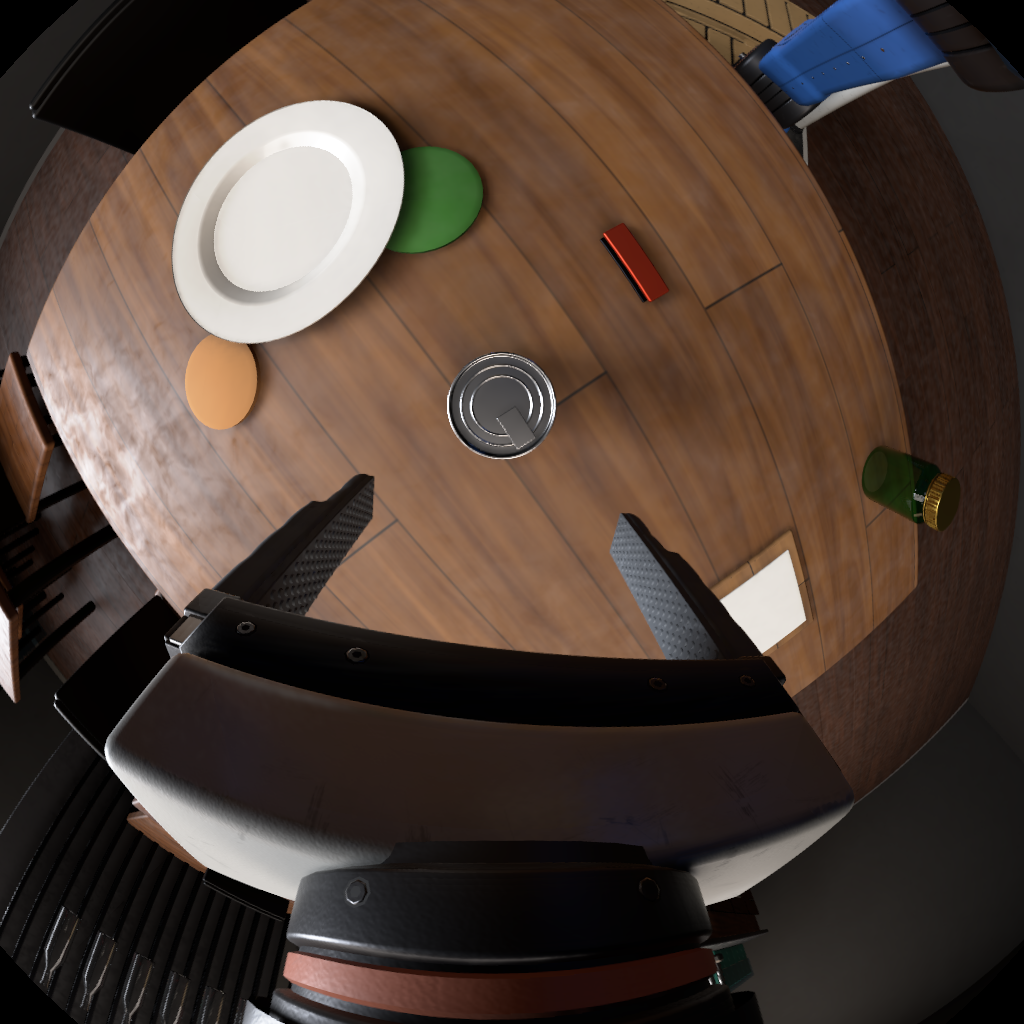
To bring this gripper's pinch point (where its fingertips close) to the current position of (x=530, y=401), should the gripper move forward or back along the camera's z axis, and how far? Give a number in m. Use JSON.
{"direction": "forward", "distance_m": 0.036}

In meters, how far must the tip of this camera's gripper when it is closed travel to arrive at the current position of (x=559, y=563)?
0.211

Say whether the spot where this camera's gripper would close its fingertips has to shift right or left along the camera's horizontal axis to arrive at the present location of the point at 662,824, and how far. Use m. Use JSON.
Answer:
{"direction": "right", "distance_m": 0.029}

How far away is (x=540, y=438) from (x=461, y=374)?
0.208 ft

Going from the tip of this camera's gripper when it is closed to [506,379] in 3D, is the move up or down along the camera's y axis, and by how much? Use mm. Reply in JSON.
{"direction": "up", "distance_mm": 83}

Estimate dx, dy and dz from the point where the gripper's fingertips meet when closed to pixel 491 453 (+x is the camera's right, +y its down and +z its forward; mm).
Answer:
(-5, -39, 47)

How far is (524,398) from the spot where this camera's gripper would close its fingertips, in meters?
0.082

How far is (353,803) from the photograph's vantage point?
40 millimetres

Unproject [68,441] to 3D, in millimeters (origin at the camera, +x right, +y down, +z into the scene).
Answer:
(-636, -101, 319)

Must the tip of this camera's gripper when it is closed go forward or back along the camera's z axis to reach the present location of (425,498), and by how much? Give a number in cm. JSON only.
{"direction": "forward", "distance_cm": 16.7}

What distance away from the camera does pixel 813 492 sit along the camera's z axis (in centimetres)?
39.0

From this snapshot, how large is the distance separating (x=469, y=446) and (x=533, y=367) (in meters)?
0.063

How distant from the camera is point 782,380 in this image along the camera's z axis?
34.3 cm

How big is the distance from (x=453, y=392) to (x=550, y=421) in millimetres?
63

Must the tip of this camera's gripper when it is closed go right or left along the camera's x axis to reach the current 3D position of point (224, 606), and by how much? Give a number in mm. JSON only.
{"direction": "left", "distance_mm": 52}

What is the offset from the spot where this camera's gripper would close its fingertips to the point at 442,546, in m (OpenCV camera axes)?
(-0.060, 0.032, 0.186)

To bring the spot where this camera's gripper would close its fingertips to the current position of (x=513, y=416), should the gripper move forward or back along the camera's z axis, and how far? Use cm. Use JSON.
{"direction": "forward", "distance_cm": 3.7}

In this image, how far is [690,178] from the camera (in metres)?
0.269

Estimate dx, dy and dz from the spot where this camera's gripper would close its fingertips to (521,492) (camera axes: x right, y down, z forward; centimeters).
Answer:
(1.7, -2.0, 16.9)

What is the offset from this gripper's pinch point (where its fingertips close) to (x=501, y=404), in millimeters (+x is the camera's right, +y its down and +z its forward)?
(2, -68, 37)
